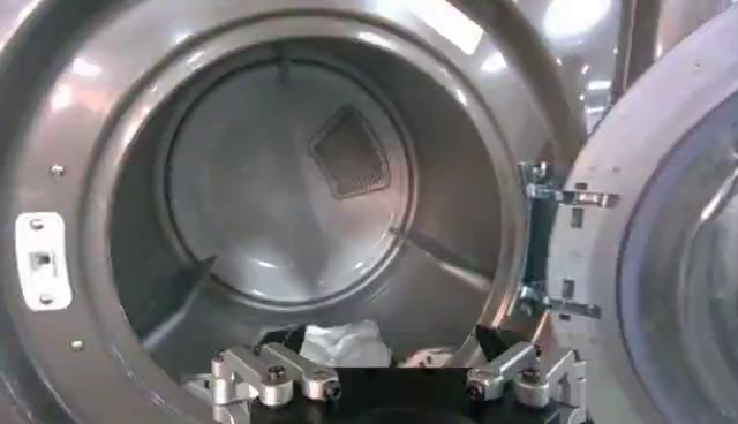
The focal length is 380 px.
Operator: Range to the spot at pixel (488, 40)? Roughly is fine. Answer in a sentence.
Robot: The spot at pixel (488, 40) lies at roughly 175 mm from the camera.
